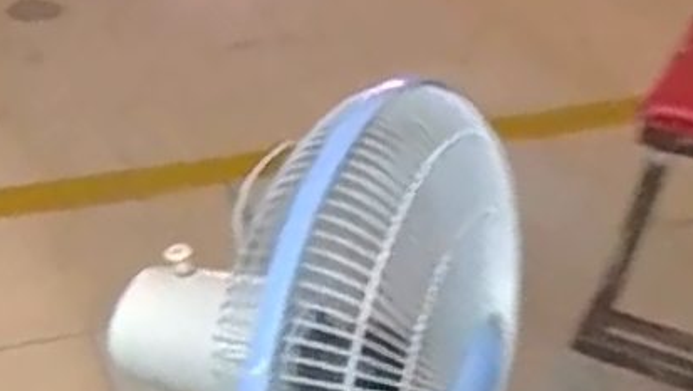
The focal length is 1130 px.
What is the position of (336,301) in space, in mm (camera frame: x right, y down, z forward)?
(-6, 63, 673)

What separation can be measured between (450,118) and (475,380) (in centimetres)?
18.3

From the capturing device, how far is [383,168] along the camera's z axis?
71.4 cm

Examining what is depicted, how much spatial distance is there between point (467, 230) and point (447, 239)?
0.034 metres

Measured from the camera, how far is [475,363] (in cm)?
80.4

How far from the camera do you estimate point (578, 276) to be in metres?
1.942

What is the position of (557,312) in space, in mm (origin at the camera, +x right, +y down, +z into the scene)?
(346, 197, 1937)

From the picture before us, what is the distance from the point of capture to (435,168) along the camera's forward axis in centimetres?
74.5

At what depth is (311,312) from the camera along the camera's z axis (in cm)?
66.7

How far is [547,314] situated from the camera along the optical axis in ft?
6.363

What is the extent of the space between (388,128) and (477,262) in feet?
0.409

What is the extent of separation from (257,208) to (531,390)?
3.751ft

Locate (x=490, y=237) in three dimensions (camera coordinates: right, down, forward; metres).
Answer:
(0.101, 0.030, 0.824)

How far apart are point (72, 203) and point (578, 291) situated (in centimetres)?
106.3

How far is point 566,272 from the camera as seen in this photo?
1952 mm

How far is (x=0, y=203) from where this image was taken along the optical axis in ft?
7.909

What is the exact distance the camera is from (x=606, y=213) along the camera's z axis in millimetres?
1957

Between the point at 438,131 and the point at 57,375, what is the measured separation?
123.0 centimetres
